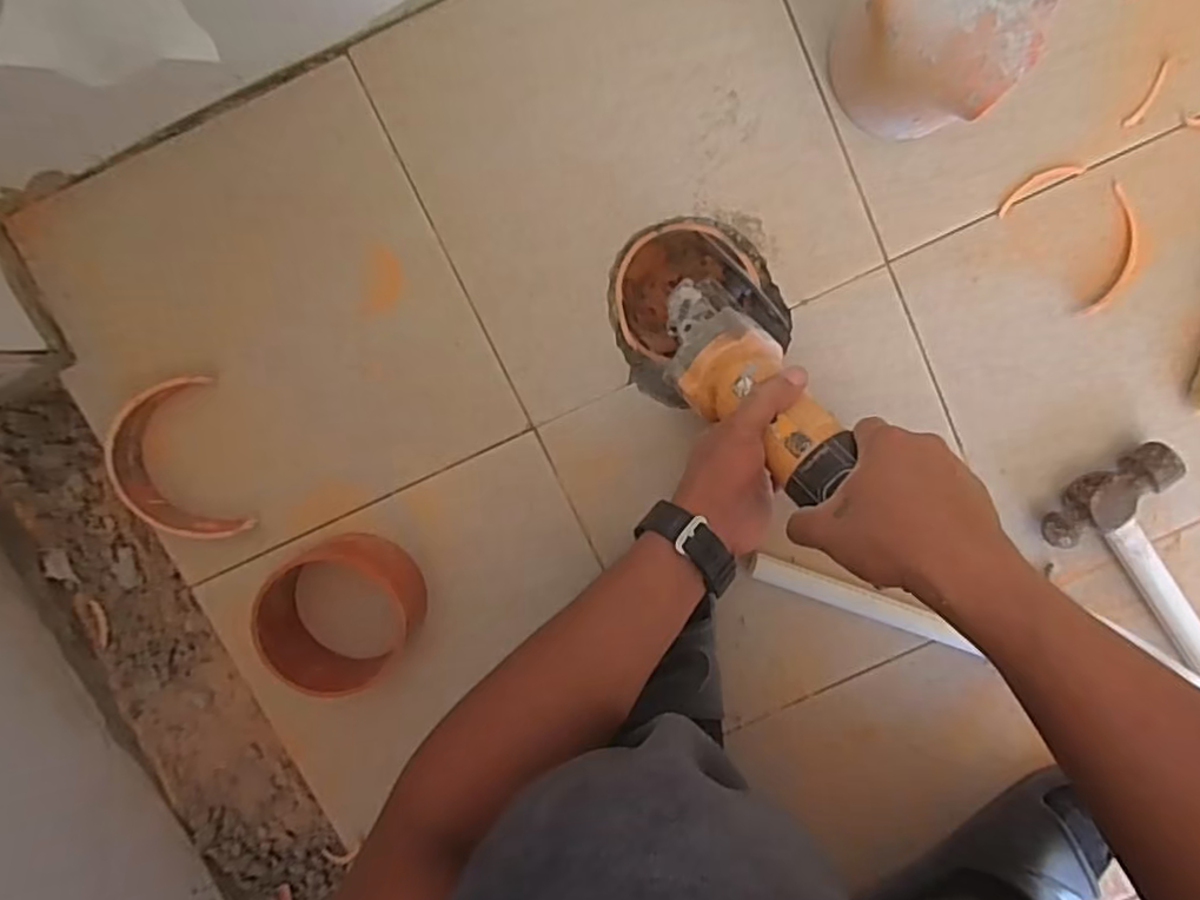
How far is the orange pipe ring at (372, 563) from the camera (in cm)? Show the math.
Edge pixels: (252, 614), (426, 614)
Physical size ≈ 12.8 cm
Apparent size = 426 − 252 = 174 px
Focal length ≈ 720 px
Distance = focal length × physical size / apparent size = 720 × 12.8 / 174 = 53.0 cm
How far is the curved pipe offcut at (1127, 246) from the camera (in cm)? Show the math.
Edge pixels: (1122, 185), (1089, 314)
Physical size ≈ 10.3 cm
Apparent size = √((1122 − 1089)² + (314 − 185)²) = 133 px
Distance = focal length × physical size / apparent size = 720 × 10.3 / 133 = 55.8 cm
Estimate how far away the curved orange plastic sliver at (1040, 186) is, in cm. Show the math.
Edge pixels: (996, 213), (1084, 166)
Physical size ≈ 7.5 cm
Apparent size = √((1084 − 996)² + (213 − 166)²) = 100 px
Distance = focal length × physical size / apparent size = 720 × 7.5 / 100 = 54.0 cm
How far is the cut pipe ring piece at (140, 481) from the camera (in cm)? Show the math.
Edge pixels: (160, 381), (208, 540)
Physical size ≈ 12.2 cm
Apparent size = √((208 − 160)² + (540 − 381)²) = 166 px
Distance = focal length × physical size / apparent size = 720 × 12.2 / 166 = 52.9 cm
